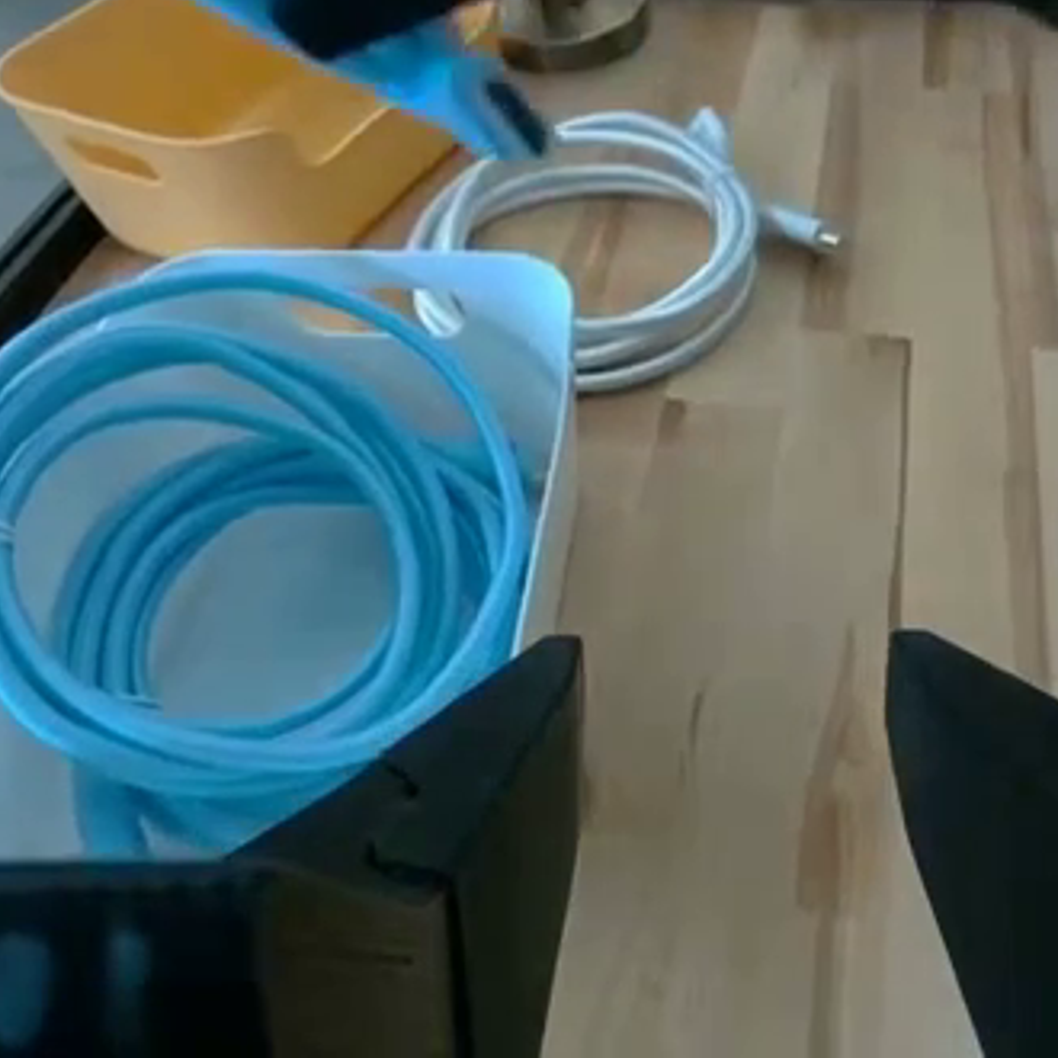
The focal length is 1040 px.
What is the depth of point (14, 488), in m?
0.248
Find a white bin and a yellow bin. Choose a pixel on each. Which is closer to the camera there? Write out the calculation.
White bin: at (280, 604), depth ≈ 33.3 cm
Yellow bin: at (222, 149), depth ≈ 37.7 cm
Compare the depths: 33.3 < 37.7
Answer: white bin
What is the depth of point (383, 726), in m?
0.250
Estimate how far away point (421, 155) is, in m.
0.475
